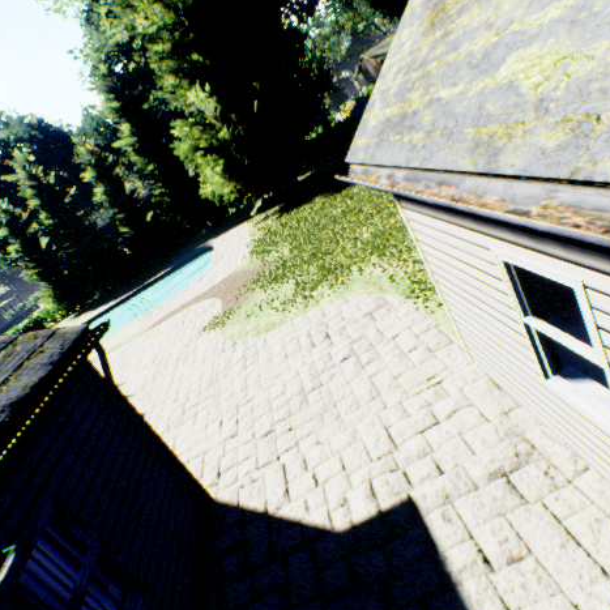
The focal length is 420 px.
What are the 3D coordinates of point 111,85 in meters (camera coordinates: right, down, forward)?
(-16.24, -18.29, 33.83)

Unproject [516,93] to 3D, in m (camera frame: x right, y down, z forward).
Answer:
(1.24, -1.25, 2.63)

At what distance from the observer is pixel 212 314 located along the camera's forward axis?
617 inches

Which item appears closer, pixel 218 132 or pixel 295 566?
pixel 295 566

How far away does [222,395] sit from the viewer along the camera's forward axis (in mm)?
9702

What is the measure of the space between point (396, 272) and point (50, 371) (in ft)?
26.7

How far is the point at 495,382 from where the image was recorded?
6034 mm

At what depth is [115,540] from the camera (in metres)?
4.45

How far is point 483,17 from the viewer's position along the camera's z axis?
3.36 meters

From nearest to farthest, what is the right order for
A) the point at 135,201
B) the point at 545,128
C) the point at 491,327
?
the point at 545,128
the point at 491,327
the point at 135,201

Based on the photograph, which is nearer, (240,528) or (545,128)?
(545,128)

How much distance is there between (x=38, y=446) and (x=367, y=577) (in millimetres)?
3774

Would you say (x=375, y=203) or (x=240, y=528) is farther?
(x=375, y=203)

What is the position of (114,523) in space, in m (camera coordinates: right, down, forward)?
(-2.19, 2.50, 4.57)

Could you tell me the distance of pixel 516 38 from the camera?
111 inches

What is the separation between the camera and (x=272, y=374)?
9.36 meters

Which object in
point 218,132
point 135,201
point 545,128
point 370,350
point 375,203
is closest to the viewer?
point 545,128

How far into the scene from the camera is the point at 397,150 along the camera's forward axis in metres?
4.17

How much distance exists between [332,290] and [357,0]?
59663mm

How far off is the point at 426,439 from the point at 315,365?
339 cm

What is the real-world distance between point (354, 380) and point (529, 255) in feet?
15.7

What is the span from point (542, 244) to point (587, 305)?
1.58 feet

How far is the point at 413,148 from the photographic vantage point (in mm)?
3826
